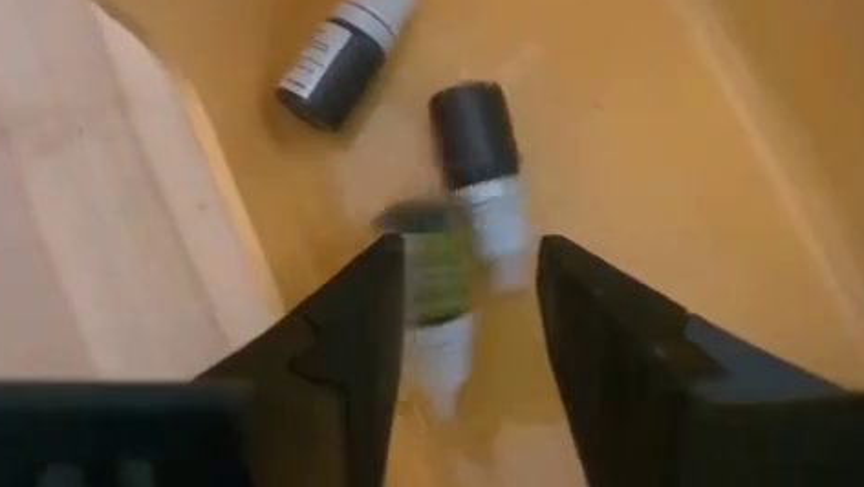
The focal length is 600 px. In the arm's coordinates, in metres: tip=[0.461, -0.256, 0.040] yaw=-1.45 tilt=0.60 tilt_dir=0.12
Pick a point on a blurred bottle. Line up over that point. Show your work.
Blurred bottle: pixel (436, 284)
Spot straight below the gripper: (461, 282)
Gap right in the image ≈ -0.005 m
Gap up in the image ≈ 0.000 m
Image right, in the arm's axes = (cos(yaw), sin(yaw)) = (cos(-1.45), sin(-1.45)) = (0.121, -0.993)
Image up, in the arm's axes = (-sin(yaw), cos(yaw)) = (0.993, 0.121)
Move = gap right * image right + gap up * image up = -0.005 * (0.121, -0.993) + 0.000 * (0.993, 0.121) = (-0.001, 0.005) m
New position = tip + move = (0.461, -0.256) + (-0.001, 0.005) = (0.460, -0.251) m
Length of the move = sqrt((-0.001)^2 + 0.005^2) = 0.005 m
Already lined up (within 0.02 m)? 0.005 < 0.02, so yes
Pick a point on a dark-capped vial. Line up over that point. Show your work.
Dark-capped vial: pixel (480, 174)
Spot straight below the gripper: (461, 282)
Gap right in the image ≈ 0.005 m
Gap up in the image ≈ 0.025 m
Image right, in the arm's axes = (cos(yaw), sin(yaw)) = (cos(-1.45), sin(-1.45)) = (0.121, -0.993)
Image up, in the arm's axes = (-sin(yaw), cos(yaw)) = (0.993, 0.121)
Move = gap right * image right + gap up * image up = 0.005 * (0.121, -0.993) + 0.025 * (0.993, 0.121) = (0.025, -0.002) m
New position = tip + move = (0.461, -0.256) + (0.025, -0.002) = (0.486, -0.258) m
Length of the move = sqrt(0.025^2 + (-0.002)^2) = 0.025 m
Already lined up (within 0.02 m)? 0.025 >= 0.02, so no
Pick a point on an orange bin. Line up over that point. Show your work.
Orange bin: pixel (654, 28)
Spot straight below the gripper: (461, 282)
Gap right in the image ≈ 0.055 m
Gap up in the image ≈ 0.068 m
Image right, in the arm's axes = (cos(yaw), sin(yaw)) = (cos(-1.45), sin(-1.45)) = (0.121, -0.993)
Image up, in the arm's axes = (-sin(yaw), cos(yaw)) = (0.993, 0.121)
Move = gap right * image right + gap up * image up = 0.055 * (0.121, -0.993) + 0.068 * (0.993, 0.121) = (0.074, -0.046) m
New position = tip + move = (0.461, -0.256) + (0.074, -0.046) = (0.535, -0.302) m
Length of the move = sqrt(0.074^2 + (-0.046)^2) = 0.087 m
Already lined up (within 0.02 m)? 0.087 >= 0.02, so no
